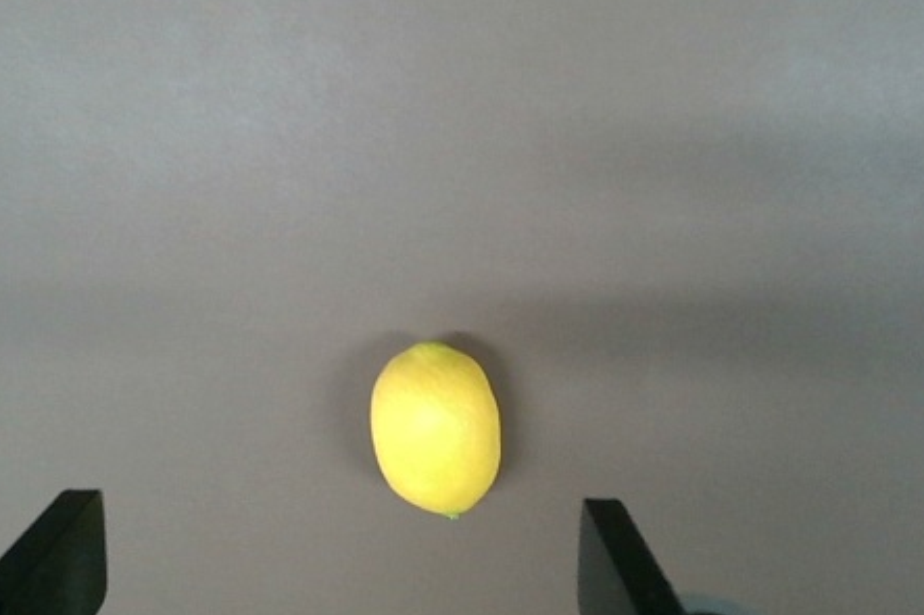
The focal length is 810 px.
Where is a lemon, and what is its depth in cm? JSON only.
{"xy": [436, 428], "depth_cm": 37.3}
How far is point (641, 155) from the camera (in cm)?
40.6
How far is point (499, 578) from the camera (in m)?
0.44
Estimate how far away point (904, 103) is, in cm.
39.0
